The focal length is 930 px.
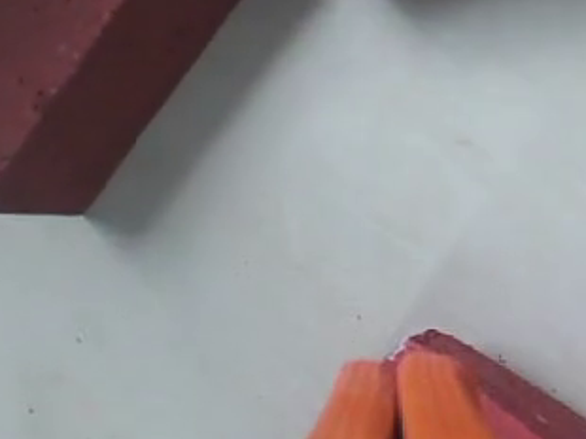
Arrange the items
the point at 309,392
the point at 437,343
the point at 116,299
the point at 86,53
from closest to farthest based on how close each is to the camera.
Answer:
the point at 437,343 < the point at 86,53 < the point at 309,392 < the point at 116,299

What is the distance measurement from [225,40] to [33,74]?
6.3cm

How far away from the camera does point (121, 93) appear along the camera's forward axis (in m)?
0.296

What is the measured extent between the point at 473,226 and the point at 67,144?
126 mm

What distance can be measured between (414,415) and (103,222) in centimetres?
24.3

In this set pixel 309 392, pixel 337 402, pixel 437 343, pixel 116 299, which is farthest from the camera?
pixel 116 299

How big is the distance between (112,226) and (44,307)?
0.128ft

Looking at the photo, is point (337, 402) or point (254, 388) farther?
point (254, 388)

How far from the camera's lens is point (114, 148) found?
1.036ft

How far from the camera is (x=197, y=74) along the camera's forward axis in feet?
1.027

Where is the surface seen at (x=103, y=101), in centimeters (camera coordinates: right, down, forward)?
(-5.7, -3.6, 29.2)

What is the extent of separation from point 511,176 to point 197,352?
0.118 metres

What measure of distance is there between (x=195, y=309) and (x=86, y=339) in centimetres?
4.4

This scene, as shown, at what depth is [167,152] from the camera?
12.52 inches

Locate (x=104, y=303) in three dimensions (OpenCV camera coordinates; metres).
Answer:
(-0.063, 0.028, 0.327)

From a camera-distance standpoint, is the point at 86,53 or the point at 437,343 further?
the point at 86,53

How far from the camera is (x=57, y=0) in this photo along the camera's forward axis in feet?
0.898

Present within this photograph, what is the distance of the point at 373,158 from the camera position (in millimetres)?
285

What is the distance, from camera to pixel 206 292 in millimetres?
310

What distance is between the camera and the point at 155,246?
31.9 centimetres

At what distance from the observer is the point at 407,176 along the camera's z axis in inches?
11.01

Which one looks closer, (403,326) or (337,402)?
(337,402)

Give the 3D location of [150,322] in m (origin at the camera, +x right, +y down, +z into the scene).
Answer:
(-0.047, 0.034, 0.319)
